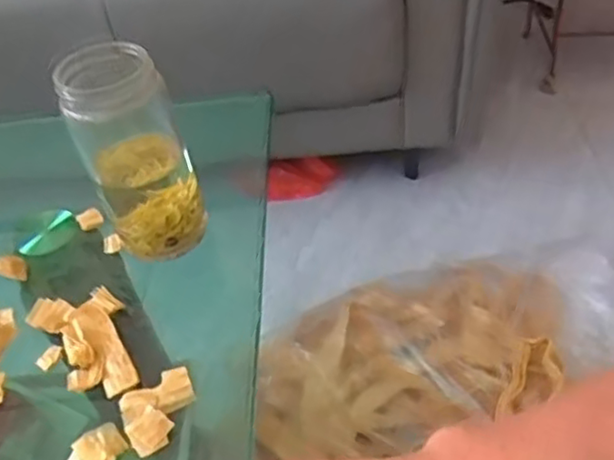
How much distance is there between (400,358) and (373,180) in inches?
16.77

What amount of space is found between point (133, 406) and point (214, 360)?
0.462 metres

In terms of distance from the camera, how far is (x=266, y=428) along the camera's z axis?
79.8 cm

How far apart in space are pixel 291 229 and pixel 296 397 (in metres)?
0.349

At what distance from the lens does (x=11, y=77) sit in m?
1.028

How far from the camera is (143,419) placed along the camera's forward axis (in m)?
0.397

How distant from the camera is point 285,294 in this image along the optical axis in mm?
1008

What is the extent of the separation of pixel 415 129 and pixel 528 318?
36.0cm

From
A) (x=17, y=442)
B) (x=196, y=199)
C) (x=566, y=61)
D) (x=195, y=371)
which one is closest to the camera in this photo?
(x=196, y=199)

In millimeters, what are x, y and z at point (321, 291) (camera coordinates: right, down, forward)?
(22, 97, 1031)

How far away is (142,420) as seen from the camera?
397 mm

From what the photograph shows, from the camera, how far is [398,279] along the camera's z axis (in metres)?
0.941

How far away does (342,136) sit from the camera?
105.6 centimetres

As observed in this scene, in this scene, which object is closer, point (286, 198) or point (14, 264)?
point (14, 264)

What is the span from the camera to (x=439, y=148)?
3.670 ft

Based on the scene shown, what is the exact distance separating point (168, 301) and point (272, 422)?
0.657ft

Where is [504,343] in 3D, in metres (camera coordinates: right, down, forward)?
(0.262, 0.151, 0.857)

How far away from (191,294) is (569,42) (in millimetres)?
932

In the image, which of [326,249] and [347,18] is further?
[326,249]

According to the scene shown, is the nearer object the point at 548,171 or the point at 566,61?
the point at 548,171

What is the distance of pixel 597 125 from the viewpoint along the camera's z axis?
1.396 metres

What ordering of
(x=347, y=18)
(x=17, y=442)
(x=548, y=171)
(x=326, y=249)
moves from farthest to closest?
1. (x=548, y=171)
2. (x=326, y=249)
3. (x=347, y=18)
4. (x=17, y=442)

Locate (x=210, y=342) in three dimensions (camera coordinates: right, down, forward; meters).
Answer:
(-0.127, 0.148, 0.867)
